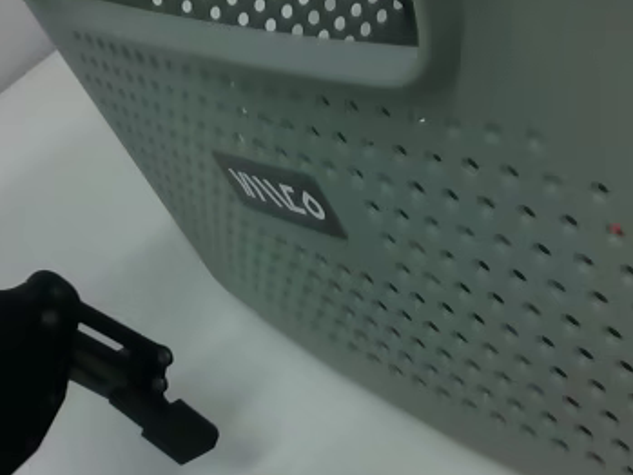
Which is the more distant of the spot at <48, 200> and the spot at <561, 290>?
The spot at <48, 200>.

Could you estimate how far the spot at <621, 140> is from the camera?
18.5 centimetres.

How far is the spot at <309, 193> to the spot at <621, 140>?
11.4 centimetres.

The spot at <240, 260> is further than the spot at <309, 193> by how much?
9.6 centimetres.

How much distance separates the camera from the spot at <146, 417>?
35.2 centimetres.

